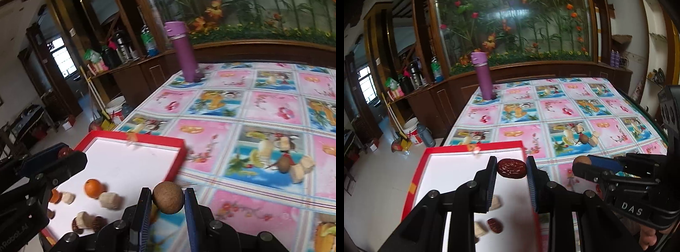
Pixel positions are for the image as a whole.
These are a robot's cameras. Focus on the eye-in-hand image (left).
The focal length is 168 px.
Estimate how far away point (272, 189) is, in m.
0.187
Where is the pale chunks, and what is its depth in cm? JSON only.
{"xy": [109, 201], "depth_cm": 23.0}
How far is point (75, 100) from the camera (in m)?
3.248
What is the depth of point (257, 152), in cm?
24.1
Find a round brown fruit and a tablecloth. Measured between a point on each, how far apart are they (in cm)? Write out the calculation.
Round brown fruit: pixel (168, 197), depth ≈ 11.1 cm
Tablecloth: pixel (264, 207), depth ≈ 17.4 cm
Difference in the image plane ≈ 12.7 cm
Depth difference = 17.4 − 11.1 = 6.3 cm
Straight-line distance = √(difference in the image plane² + depth difference²) = √(12.7² + 6.3²) = 14.2 cm
